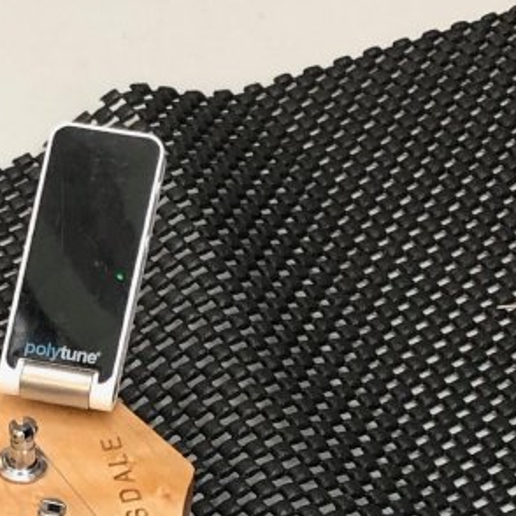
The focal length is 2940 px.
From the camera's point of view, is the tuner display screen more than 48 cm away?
yes
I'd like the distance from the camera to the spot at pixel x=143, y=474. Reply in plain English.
It's 64.5 cm away.
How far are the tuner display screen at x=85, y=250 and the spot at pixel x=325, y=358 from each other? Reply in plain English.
I'd say 8.2 cm.
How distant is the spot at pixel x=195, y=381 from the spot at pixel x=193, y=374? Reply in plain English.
About 0.2 cm apart.
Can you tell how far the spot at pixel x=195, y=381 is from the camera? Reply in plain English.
Roughly 68.6 cm.
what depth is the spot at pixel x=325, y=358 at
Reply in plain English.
I'd estimate 70.7 cm.
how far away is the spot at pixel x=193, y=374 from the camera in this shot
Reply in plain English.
Around 68.6 cm.
